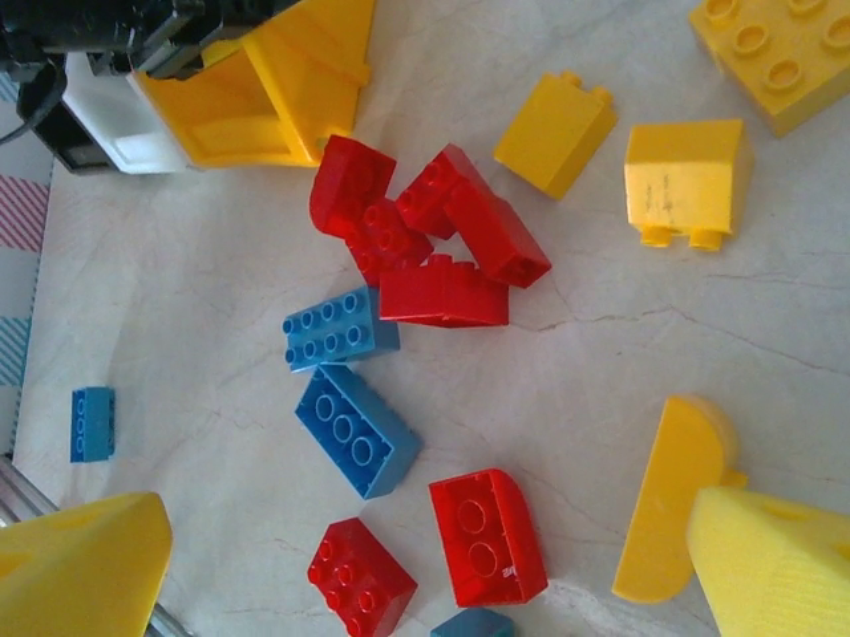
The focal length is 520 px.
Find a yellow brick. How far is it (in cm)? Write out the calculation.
Position in the image: (557, 129)
Edge pixels: (526, 179), (586, 89)
Size in pixels = sqrt((586 - 526)^2 + (179 - 89)^2) = 108 px
Physical size ≈ 3.9 cm
Distance = focal length * physical size / size in pixels = 520 * 3.9 / 108 = 18.8 cm
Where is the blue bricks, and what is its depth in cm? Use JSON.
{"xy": [356, 431], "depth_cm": 24.4}
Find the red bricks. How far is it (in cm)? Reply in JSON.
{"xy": [444, 295], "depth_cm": 19.1}
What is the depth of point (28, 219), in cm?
66.1
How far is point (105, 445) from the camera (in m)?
0.445
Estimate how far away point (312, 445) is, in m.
0.294
